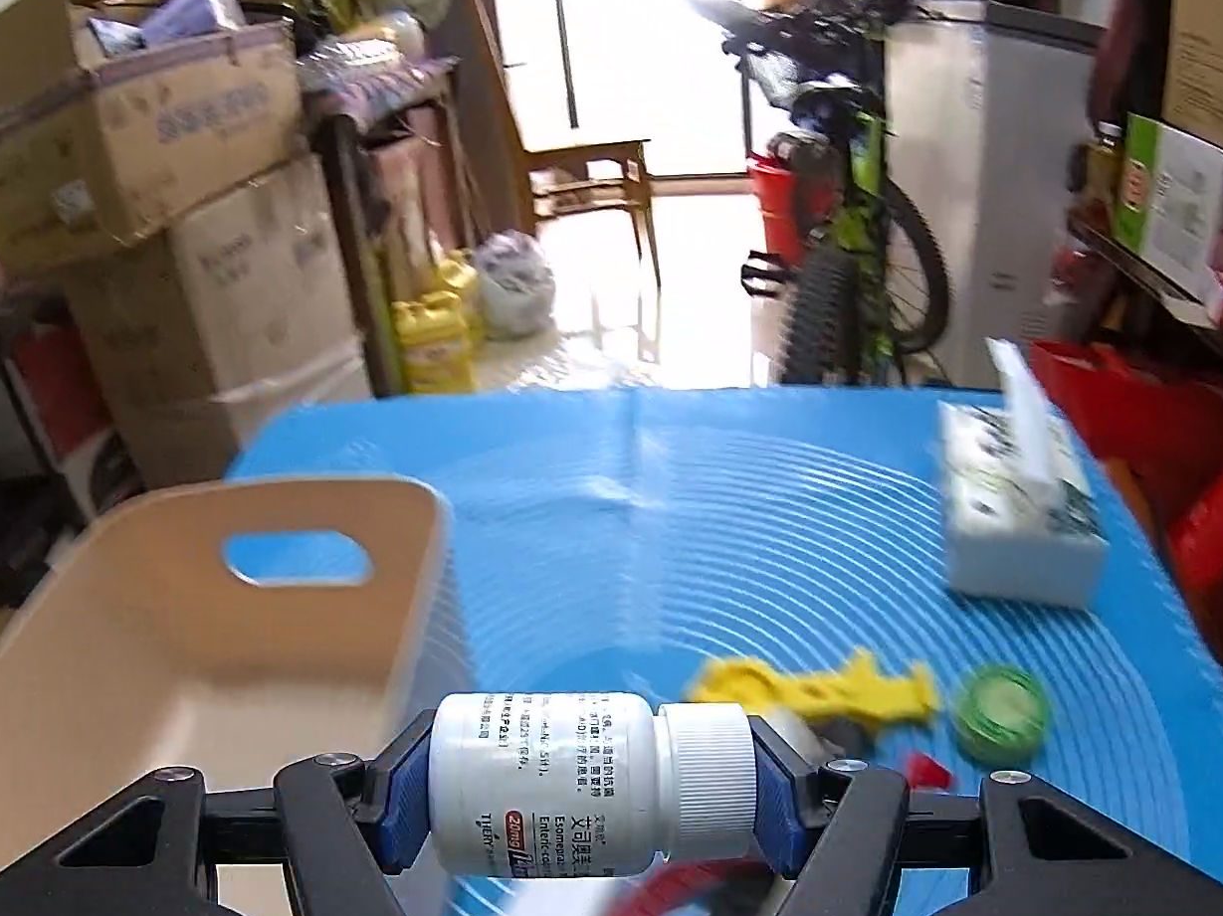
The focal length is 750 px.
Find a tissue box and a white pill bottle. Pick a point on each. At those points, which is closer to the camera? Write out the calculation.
Tissue box: at (1010, 547), depth ≈ 35.3 cm
White pill bottle: at (540, 785), depth ≈ 11.1 cm
Comparison: 11.1 < 35.3
Closer: white pill bottle
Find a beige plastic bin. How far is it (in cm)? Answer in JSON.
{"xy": [142, 659], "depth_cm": 34.7}
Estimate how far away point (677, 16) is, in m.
2.387
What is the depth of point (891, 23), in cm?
103.6
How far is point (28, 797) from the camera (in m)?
0.255
